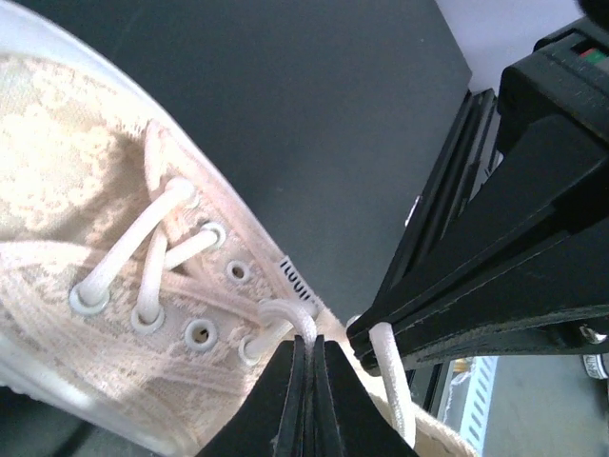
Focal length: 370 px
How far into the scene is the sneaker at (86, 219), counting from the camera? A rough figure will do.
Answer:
12 centimeters
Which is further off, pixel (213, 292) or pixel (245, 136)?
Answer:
Pixel (245, 136)
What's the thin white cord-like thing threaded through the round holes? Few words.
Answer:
a shoelace
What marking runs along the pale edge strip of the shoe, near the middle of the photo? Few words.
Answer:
small black marks on white
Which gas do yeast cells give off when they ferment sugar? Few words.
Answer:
carbon dioxide
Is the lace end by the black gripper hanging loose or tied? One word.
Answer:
loose
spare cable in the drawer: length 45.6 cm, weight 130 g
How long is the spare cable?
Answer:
45.6 cm
